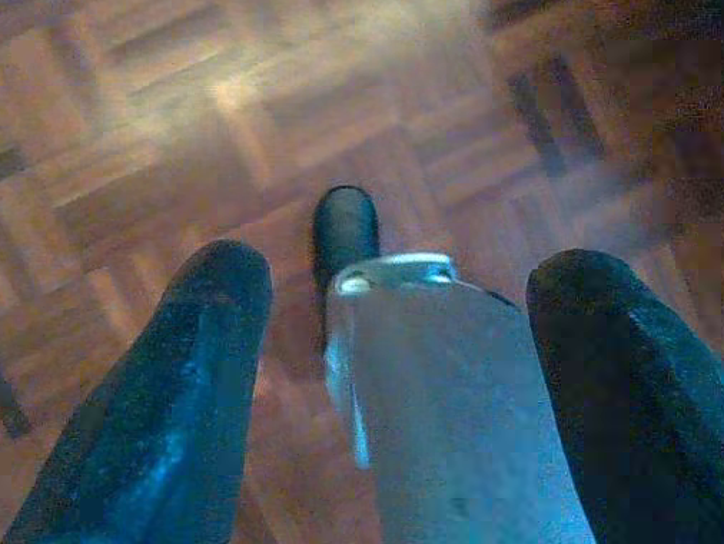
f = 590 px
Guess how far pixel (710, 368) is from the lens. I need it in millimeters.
Somewhere near 66 millimeters.
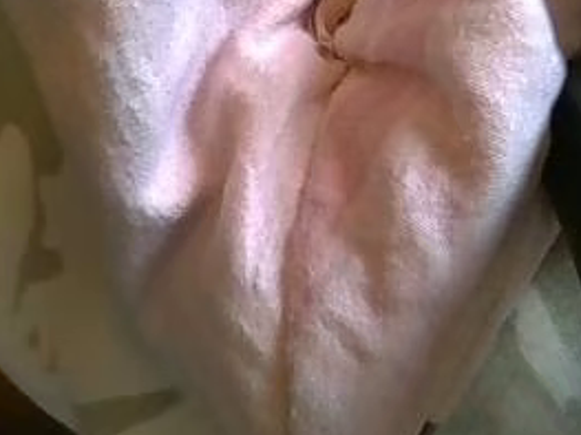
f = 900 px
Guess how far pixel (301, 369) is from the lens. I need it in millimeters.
Somewhere near 90 millimeters.
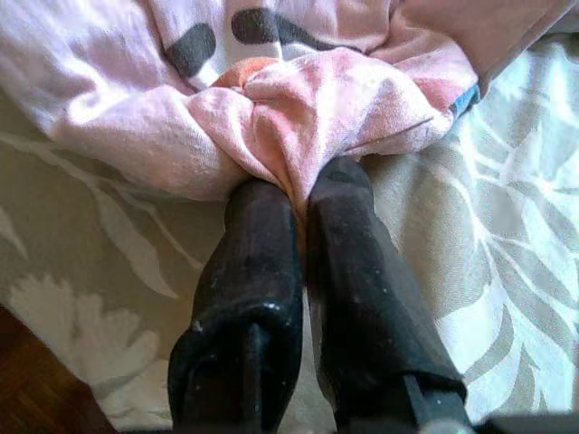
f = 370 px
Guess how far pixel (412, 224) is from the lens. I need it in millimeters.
Somewhere near 114 millimeters.
